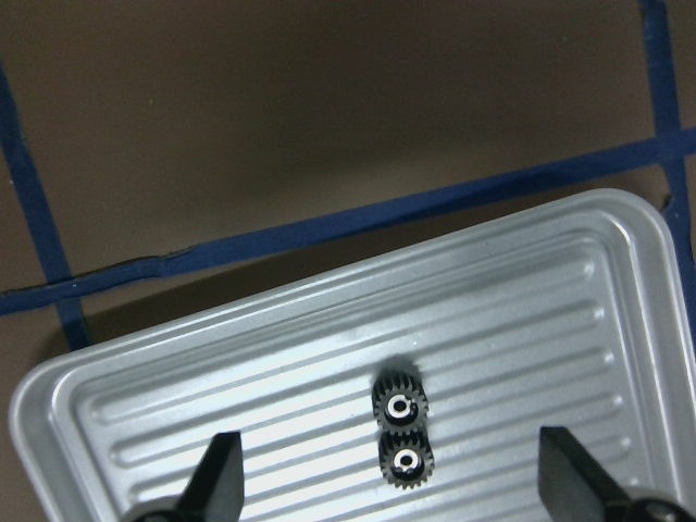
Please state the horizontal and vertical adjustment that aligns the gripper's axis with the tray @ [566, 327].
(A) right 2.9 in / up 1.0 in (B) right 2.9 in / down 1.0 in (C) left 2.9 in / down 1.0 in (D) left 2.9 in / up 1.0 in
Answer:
A
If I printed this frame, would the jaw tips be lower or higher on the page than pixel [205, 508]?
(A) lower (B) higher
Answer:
B
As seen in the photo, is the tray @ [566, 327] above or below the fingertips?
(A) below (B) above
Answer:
B
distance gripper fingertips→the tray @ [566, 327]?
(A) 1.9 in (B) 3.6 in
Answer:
B
